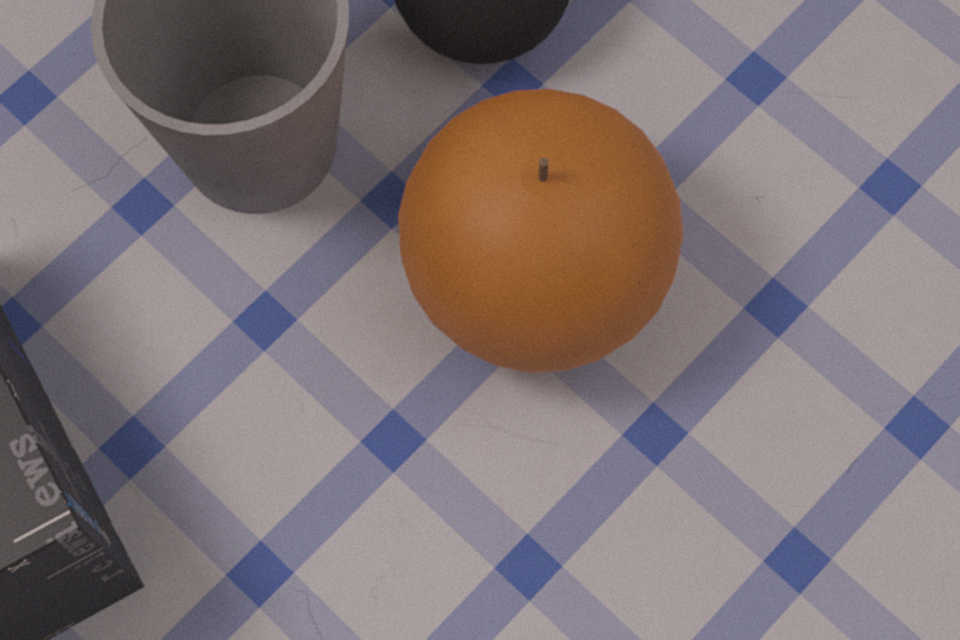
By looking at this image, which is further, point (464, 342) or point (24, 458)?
point (464, 342)

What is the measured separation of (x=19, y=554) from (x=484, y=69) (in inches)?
8.66

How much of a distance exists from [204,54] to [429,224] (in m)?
0.109

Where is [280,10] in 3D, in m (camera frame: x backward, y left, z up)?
(-0.508, 0.059, 0.092)

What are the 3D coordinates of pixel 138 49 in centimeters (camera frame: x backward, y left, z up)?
(-49.0, 9.8, 7.8)

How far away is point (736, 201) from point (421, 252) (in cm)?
11.6

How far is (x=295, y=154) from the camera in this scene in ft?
1.598

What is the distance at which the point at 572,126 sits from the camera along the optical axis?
18.09 inches

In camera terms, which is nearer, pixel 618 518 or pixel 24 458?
pixel 24 458

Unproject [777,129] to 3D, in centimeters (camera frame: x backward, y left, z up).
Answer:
(-53.7, -9.3, 6.0)

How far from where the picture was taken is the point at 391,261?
0.524 meters

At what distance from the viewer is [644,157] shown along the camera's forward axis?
465mm

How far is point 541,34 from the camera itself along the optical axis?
0.518 meters

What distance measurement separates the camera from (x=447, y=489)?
19.67 inches

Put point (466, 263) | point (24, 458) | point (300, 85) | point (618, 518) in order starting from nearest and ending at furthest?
point (24, 458), point (466, 263), point (618, 518), point (300, 85)

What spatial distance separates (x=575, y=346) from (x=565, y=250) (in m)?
0.030

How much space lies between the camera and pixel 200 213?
1.738ft

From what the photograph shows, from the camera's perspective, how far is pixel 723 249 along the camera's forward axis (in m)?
0.524

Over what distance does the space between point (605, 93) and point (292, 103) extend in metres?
0.126

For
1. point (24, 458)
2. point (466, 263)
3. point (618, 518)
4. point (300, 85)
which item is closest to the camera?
point (24, 458)

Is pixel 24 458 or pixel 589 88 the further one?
pixel 589 88

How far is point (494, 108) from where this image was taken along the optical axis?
468 millimetres

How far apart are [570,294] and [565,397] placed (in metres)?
0.064
